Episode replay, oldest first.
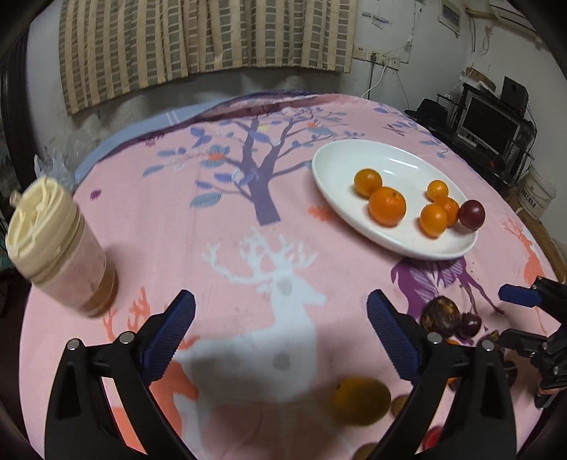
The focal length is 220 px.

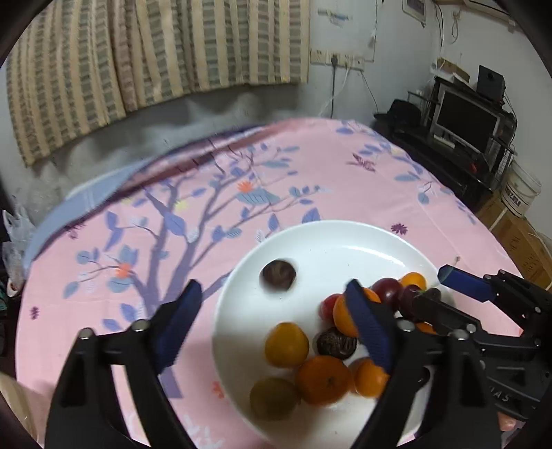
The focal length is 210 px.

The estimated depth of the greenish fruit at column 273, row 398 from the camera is 0.113 metres.
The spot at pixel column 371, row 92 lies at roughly 0.953 metres from the camera.
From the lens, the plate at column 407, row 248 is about 0.225 metres away.
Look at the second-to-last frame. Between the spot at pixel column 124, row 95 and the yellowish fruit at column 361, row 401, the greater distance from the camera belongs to the spot at pixel column 124, row 95.
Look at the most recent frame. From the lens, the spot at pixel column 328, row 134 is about 0.507 metres away.
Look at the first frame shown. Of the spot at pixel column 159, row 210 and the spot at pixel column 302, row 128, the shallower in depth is the spot at pixel column 159, row 210.
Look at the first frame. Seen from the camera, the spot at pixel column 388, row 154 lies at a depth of 0.338 metres.
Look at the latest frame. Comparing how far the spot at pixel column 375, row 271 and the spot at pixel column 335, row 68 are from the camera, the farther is the spot at pixel column 335, row 68.
